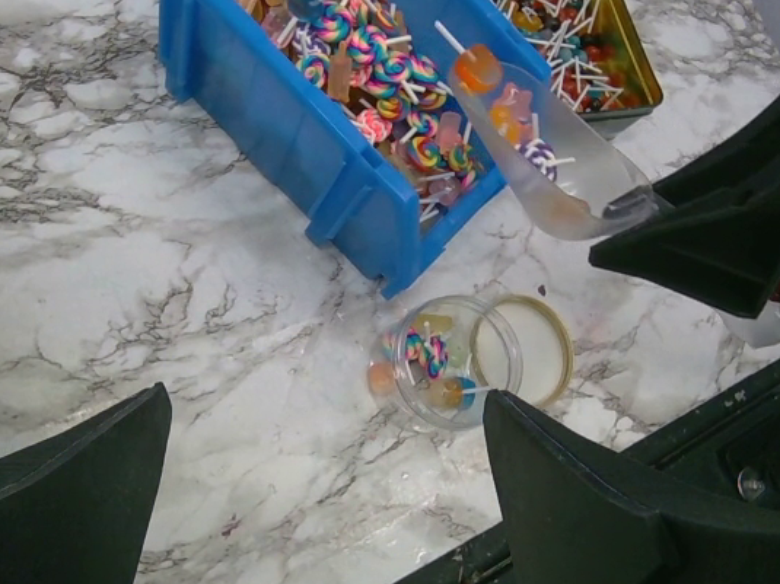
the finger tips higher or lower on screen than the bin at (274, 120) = Lower.
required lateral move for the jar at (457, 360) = Right.
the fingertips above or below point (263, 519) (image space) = Above.
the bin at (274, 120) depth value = 13.2 in.
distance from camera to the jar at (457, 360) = 16.0 in.
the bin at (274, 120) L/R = Left.
